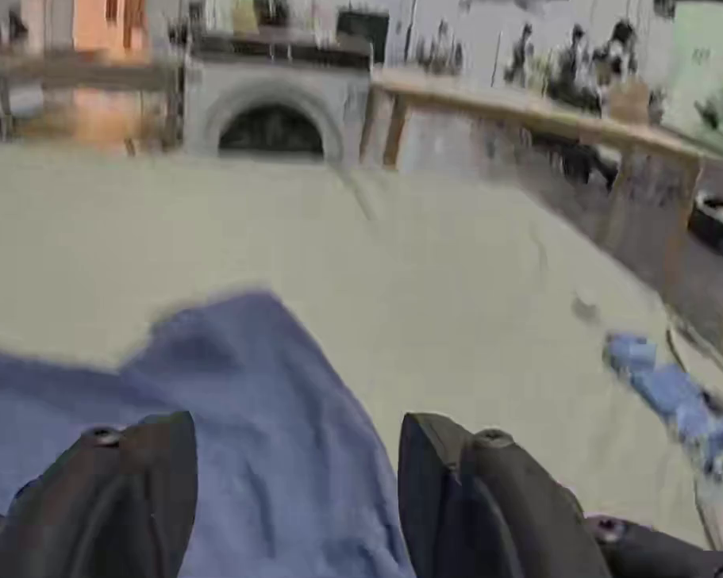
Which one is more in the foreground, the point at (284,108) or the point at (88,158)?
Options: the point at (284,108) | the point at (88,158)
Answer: the point at (88,158)
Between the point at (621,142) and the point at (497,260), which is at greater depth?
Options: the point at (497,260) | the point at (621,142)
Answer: the point at (621,142)
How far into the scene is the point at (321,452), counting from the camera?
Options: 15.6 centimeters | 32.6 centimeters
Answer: 32.6 centimeters
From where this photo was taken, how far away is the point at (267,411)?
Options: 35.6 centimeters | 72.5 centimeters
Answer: 35.6 centimeters
